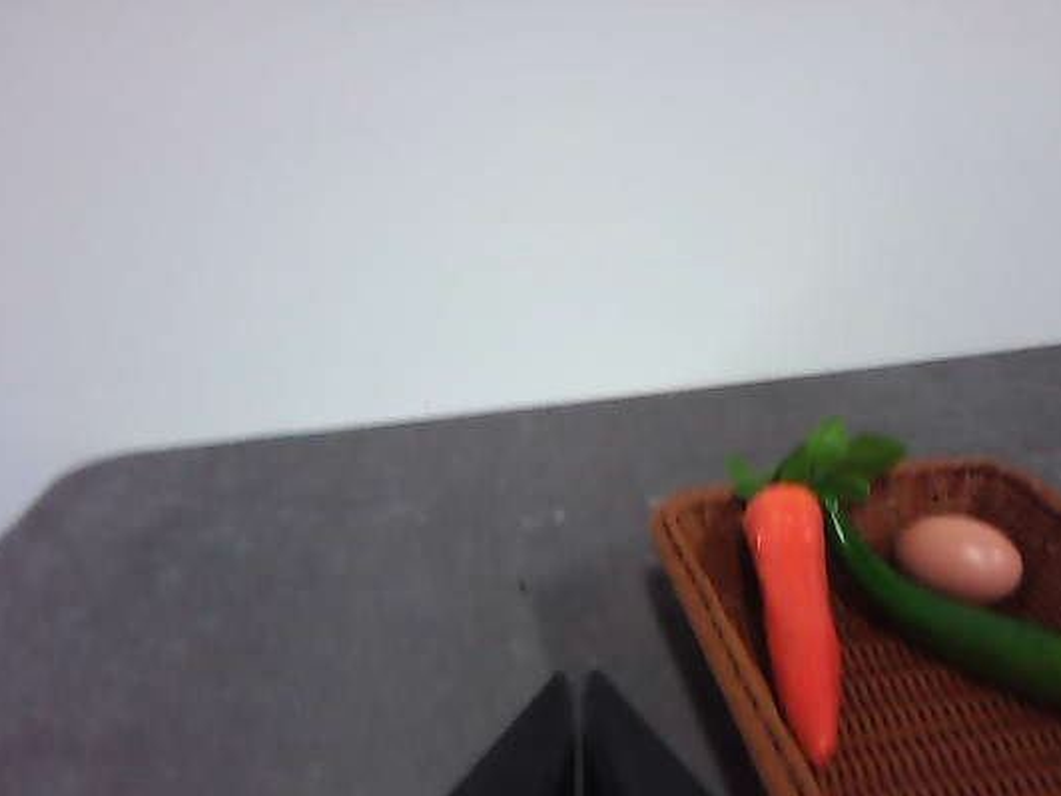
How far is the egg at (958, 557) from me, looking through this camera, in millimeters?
429 mm from the camera.
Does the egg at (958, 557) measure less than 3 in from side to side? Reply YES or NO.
YES
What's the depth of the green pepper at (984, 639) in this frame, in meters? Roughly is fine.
0.38 m from the camera.
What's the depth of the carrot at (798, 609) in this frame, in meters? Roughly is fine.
The depth is 0.39 m.
